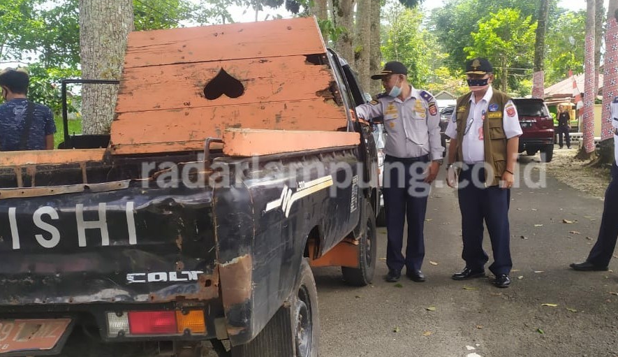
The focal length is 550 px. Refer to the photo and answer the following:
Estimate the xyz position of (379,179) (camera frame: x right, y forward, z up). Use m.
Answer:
(0.80, 6.19, -0.02)

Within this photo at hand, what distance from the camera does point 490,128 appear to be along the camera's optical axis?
183 inches

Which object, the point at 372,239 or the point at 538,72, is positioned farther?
the point at 538,72

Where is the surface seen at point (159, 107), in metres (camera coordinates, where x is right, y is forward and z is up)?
(-1.05, 3.99, 0.50)

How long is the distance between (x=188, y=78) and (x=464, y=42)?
39.4 m

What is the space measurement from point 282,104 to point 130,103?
107 cm

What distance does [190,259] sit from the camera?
1.98m

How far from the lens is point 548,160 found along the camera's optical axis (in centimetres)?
1660

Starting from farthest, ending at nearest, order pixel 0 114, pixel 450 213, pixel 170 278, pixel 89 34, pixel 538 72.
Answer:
pixel 538 72, pixel 450 213, pixel 89 34, pixel 0 114, pixel 170 278

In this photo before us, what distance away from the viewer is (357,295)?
4675 millimetres

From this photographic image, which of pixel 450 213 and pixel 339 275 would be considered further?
pixel 450 213

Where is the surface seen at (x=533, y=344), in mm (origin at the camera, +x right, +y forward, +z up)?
(1465, 3531, -1083)

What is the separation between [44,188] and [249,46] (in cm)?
234

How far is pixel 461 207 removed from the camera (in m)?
5.00

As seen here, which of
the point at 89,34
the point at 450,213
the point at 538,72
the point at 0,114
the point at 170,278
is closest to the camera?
the point at 170,278

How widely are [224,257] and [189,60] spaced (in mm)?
2526

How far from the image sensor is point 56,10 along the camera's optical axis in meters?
24.6

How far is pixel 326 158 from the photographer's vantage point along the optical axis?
3.14 metres

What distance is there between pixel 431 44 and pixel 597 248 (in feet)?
210

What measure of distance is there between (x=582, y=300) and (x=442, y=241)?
8.17 feet

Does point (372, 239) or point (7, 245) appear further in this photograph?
point (372, 239)

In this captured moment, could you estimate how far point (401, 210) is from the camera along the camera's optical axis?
5.03m

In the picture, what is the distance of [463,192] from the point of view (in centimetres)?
497
